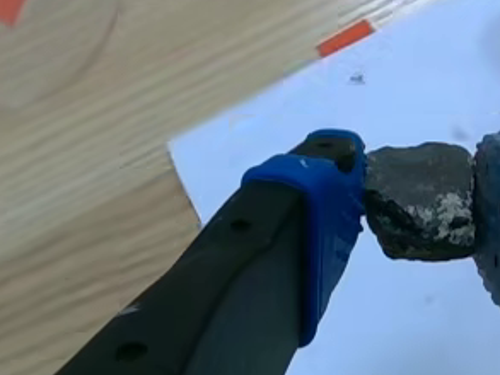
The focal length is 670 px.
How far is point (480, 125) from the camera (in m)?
0.22
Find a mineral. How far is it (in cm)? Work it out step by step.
Pixel: (424, 210)
Edges: (418, 145), (420, 260)
Span in pixels = sqrt((420 - 418)**2 + (260 - 145)**2) = 115 px
True span ~ 2.4 cm
Depth = focal length * true span / span in pixels = 670 * 2.4 / 115 = 14.0 cm
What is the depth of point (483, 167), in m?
0.13
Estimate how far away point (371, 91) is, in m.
0.23
